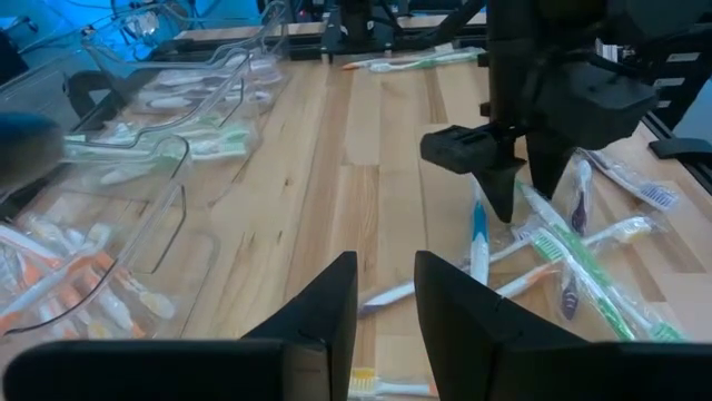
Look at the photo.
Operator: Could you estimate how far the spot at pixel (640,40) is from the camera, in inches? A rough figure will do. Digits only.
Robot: 8
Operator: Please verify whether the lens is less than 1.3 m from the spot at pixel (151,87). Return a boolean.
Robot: true
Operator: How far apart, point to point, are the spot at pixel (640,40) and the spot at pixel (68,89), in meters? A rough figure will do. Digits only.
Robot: 0.70
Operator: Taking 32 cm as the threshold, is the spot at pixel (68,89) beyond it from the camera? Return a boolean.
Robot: true
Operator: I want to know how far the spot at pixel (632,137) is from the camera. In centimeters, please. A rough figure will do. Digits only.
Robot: 41
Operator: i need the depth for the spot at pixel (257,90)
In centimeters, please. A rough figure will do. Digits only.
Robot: 53
